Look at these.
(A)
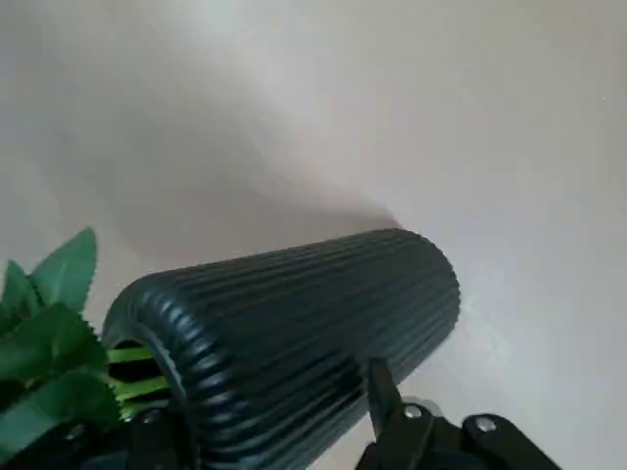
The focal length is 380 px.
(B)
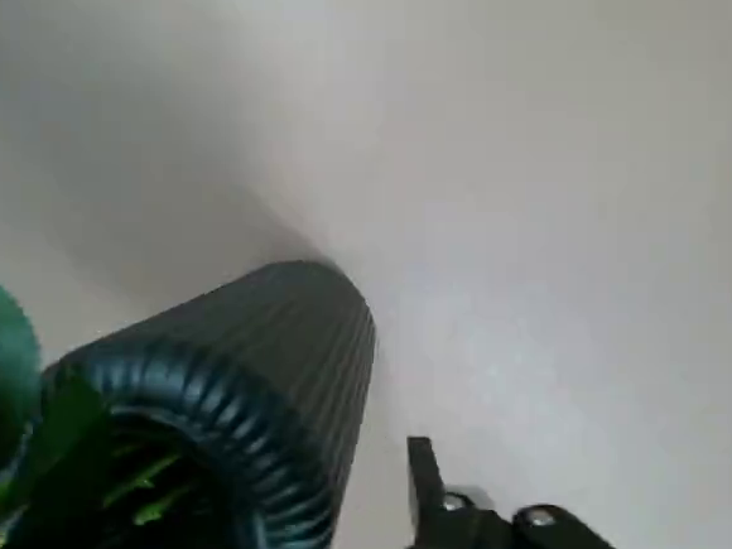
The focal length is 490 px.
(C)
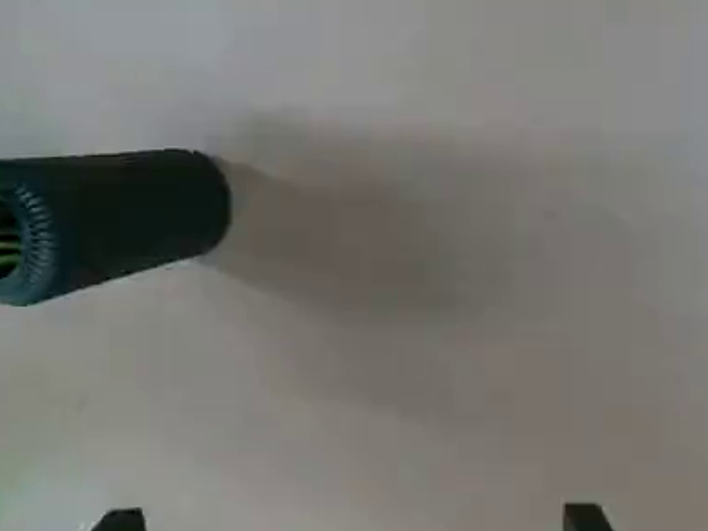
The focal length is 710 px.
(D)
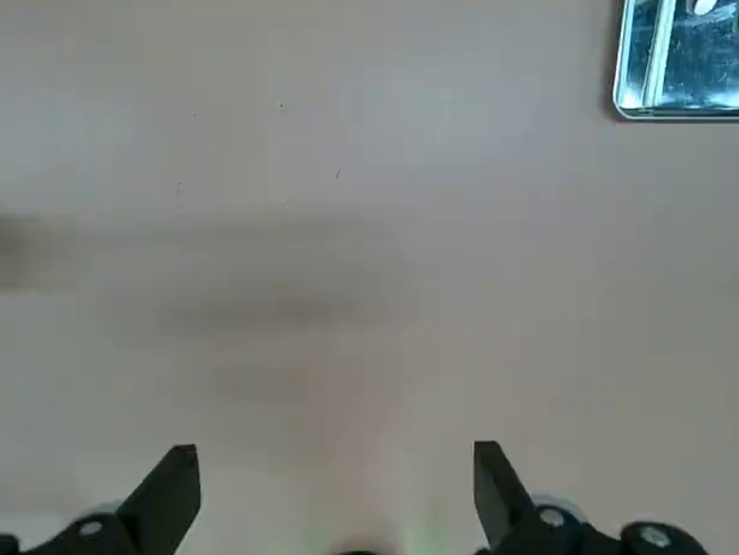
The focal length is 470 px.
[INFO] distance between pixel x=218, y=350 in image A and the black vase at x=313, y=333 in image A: 0.04 meters
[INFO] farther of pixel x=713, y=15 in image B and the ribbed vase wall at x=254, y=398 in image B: Pixel x=713, y=15 in image B
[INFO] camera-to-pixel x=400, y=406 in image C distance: 0.57 meters
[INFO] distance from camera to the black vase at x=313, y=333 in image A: 0.13 meters
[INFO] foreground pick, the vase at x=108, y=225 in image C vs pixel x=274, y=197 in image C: The vase at x=108, y=225 in image C
